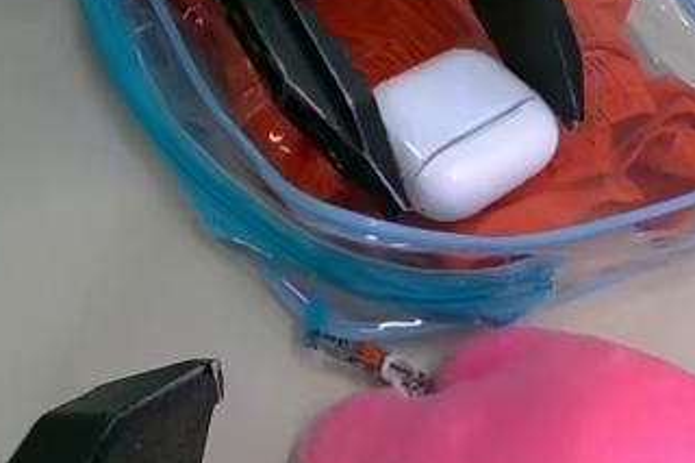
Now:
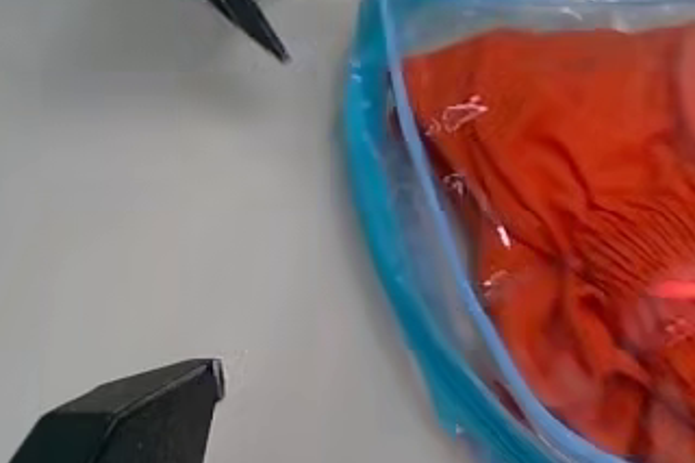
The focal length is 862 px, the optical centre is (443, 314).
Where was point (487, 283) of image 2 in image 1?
[239, 103]
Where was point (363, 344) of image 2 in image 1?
[131, 179]
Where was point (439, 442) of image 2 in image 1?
[217, 253]
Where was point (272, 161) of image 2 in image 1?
[4, 19]
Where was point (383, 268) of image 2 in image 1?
[137, 104]
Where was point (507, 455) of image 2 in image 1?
[278, 248]
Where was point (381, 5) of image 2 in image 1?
out of view
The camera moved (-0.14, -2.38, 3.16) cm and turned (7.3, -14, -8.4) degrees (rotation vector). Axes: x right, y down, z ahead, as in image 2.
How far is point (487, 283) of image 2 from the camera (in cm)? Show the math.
Match in image 1: (239, 103)
Lens distortion: small
Without the rotation = (239, 103) rotated by (-7.3, 14, 8.4) degrees = (478, 209)
Shift in y = 209 − 283 = -74 px
Pixels from centre = 209 − 314 = -105 px
Depth = (focal length × move down − pixels from centre × move ahead) ÷ shift = (862 × (-2.38) − (-105) × 3.16) ÷ (-74) = (-2051.56 − (-331.8)) ÷ (-74) = -1719.76 ÷ (-74) = 23.2 cm
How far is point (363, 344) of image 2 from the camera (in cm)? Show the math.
Match in image 1: (131, 179)
Lens distortion: small
Without the rotation = (131, 179) rotated by (-7.3, 14, 8.4) degrees = (369, 268)
Shift in y = 268 − 344 = -76 px
Pixels from centre = 268 − 314 = -46 px
Depth = (focal length × move down − pixels from centre × move ahead) ÷ shift = (862 × (-2.38) − (-46) × 3.16) ÷ (-76) = (-2051.56 − (-145.36)) ÷ (-76) = -1906.2 ÷ (-76) = 25.1 cm
